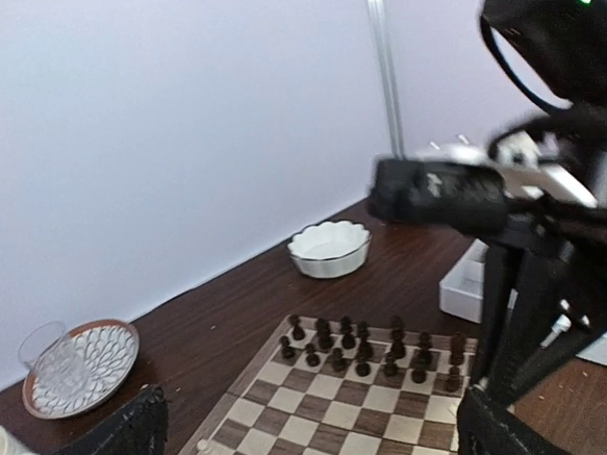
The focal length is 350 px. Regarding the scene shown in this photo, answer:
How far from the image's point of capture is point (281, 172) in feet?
2.377

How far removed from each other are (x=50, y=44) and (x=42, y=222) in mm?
287

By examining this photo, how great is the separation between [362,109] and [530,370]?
78.3 cm

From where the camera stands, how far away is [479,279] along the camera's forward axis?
46.0 cm

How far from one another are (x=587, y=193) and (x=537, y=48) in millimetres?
64

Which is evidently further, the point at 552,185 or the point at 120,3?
the point at 120,3

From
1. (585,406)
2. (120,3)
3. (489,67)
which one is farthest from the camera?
(489,67)

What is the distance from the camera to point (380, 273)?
1.793ft

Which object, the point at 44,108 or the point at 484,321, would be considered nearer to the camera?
the point at 484,321

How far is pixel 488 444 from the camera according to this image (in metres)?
0.071

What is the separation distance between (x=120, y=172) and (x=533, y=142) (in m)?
0.577

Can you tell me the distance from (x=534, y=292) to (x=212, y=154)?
58.9 centimetres

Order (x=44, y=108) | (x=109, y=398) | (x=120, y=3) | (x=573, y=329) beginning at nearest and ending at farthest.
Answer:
(x=573, y=329) < (x=109, y=398) < (x=44, y=108) < (x=120, y=3)

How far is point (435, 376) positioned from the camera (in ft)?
1.032

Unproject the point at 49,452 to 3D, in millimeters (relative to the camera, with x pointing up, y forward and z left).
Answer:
(-284, 302, 325)

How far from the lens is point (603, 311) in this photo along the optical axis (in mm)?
120

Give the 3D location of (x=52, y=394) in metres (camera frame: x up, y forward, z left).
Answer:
(-0.239, 0.378, 0.364)

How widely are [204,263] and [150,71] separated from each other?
369mm

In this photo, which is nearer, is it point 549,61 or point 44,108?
point 549,61

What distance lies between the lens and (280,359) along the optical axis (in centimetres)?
38.4

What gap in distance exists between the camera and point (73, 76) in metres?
0.444

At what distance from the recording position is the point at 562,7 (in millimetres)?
91

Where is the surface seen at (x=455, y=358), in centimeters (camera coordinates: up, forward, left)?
(-13.3, 31.7, -15.4)
